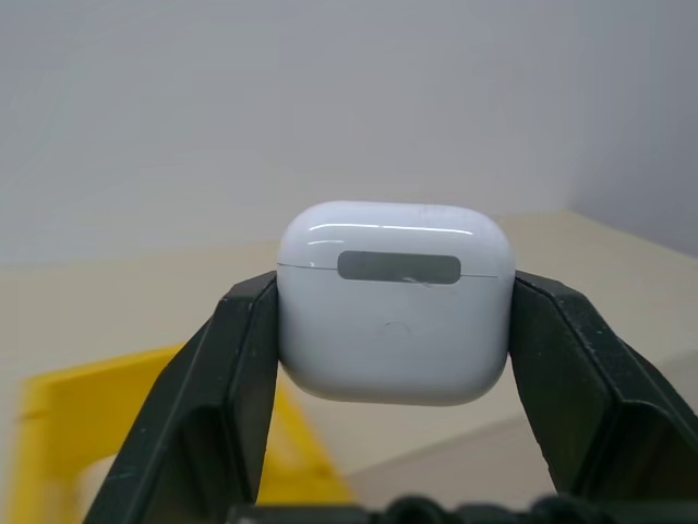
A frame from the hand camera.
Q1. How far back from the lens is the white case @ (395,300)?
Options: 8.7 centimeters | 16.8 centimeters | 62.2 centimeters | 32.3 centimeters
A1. 8.7 centimeters

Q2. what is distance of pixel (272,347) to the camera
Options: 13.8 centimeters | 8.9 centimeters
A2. 8.9 centimeters

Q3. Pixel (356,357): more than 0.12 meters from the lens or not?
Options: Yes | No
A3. No

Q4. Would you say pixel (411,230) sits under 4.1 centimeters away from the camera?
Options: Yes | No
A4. No

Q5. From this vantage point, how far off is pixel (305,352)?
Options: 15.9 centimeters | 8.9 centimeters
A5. 8.9 centimeters

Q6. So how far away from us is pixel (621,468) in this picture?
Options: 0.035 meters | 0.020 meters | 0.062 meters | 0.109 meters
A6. 0.062 meters

